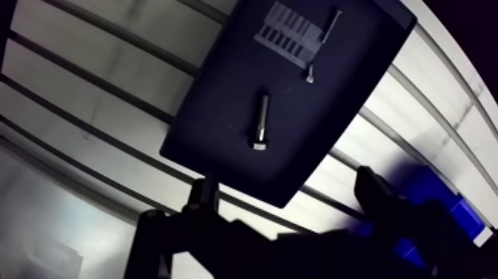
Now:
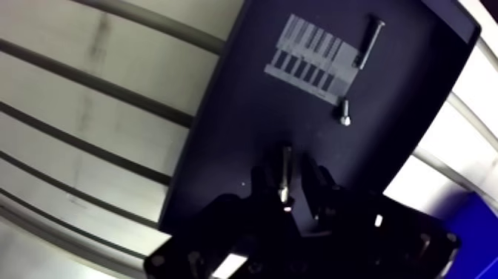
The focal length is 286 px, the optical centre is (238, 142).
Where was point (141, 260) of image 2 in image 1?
[136, 200]
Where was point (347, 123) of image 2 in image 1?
[311, 81]
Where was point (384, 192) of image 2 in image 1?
[344, 150]
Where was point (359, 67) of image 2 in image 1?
[321, 42]
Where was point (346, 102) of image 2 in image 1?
[311, 65]
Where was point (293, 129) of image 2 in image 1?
[270, 83]
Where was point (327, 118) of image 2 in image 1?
[296, 77]
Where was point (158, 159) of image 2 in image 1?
[167, 101]
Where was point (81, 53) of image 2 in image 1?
[121, 12]
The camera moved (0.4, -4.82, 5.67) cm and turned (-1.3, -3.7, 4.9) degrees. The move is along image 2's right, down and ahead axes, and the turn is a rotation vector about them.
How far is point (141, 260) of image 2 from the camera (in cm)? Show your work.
Match in image 1: (136, 200)
Lens distortion: too large to triangulate
Depth ≈ 24.5 cm
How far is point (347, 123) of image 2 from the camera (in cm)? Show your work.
Match in image 1: (311, 81)
Lens distortion: too large to triangulate
Depth ≈ 16.0 cm
